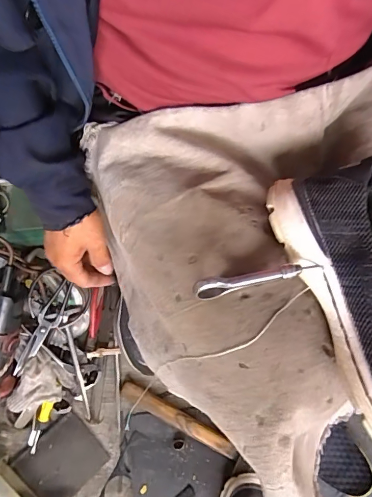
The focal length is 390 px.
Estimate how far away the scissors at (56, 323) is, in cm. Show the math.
Edges: (70, 282), (14, 374)
True span across the line of sight ≈ 18.6 cm
Span in pixels = sqrt((70 - 14)^2 + (374 - 282)^2) = 108 px
Distance = focal length * true span / span in pixels = 390 * 18.6 / 108 = 67.2 cm
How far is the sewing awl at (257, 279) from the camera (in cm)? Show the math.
Edges: (195, 294), (316, 263)
True span across the line of sight ≈ 9.9 cm
Span in pixels = sqrt((316 - 195)^2 + (294 - 263)^2) = 125 px
Distance = focal length * true span / span in pixels = 390 * 9.9 / 125 = 30.9 cm
